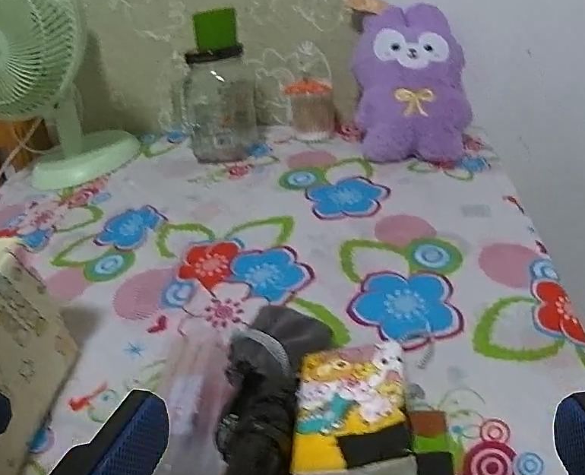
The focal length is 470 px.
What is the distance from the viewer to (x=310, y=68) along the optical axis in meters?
0.635

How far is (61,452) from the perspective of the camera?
23.4 centimetres

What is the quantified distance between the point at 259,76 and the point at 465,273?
0.445m

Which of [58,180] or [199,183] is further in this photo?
[58,180]

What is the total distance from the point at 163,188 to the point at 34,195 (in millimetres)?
208

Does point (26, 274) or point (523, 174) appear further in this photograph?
point (523, 174)

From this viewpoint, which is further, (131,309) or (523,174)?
(523,174)

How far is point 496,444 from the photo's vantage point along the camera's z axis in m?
0.212

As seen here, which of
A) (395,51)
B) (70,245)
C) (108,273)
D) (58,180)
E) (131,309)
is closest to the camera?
(131,309)

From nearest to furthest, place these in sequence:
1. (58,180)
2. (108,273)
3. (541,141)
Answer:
(108,273), (58,180), (541,141)

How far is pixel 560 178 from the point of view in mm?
651

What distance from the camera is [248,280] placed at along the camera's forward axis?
36.3cm

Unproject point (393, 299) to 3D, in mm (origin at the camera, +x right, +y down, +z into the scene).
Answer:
(71, 44, 324)

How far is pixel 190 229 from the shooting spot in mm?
440

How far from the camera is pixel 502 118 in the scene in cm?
62.3

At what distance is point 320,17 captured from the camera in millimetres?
595

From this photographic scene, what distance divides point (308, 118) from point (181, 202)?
0.207 metres

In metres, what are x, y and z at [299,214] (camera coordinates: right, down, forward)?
(0.007, -0.021, 0.443)

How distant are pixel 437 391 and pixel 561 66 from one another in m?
0.549

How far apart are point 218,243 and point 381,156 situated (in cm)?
22.3

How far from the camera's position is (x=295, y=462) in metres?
0.176

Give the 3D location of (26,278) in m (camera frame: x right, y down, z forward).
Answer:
(-0.164, 0.022, 0.253)

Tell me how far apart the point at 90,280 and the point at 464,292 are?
1.014ft
